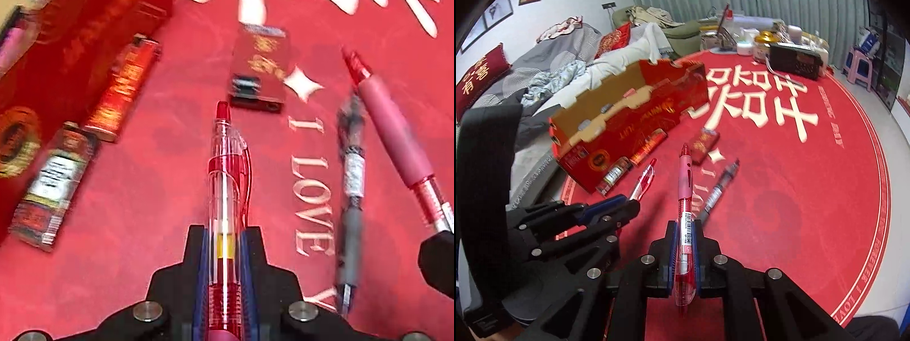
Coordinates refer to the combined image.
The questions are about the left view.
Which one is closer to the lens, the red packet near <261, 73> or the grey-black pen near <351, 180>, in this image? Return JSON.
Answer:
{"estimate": "grey-black pen"}
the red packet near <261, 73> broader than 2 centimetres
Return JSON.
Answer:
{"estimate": true}
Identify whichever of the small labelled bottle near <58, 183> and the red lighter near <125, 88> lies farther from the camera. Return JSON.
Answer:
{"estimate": "red lighter"}
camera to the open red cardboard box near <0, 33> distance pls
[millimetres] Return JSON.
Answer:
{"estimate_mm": 235}
